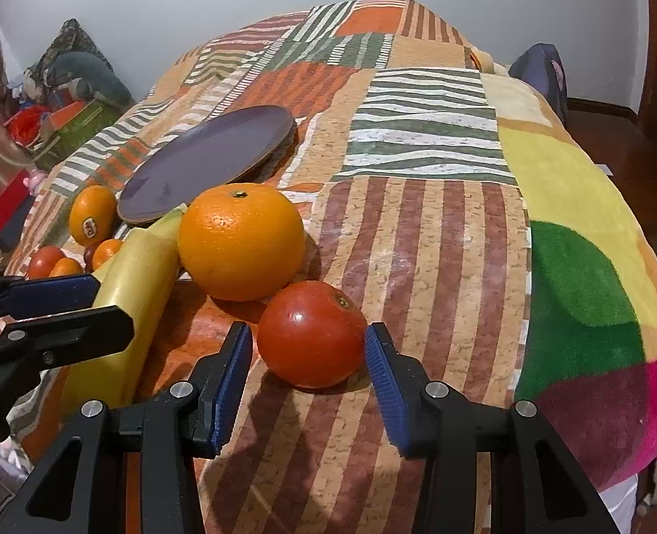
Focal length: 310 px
What's nearer the camera in this picture, the surface at 336,127 or the surface at 569,318? surface at 569,318
Which one is closer up, the red tomato located at 313,333 or the surface at 181,178? red tomato located at 313,333
Pick the nearer of the surface at 443,158 and the surface at 104,390. surface at 104,390
Which is the closer of the two, the surface at 501,177 or the large orange located at 240,243? large orange located at 240,243
Let me know the depth of the surface at 220,491. Answer in cm. Leave out the unit. 10.1
how far is the large orange located at 240,243 from the red tomato located at 313,333 in real life
Answer in cm. Leave out the unit. 5.2
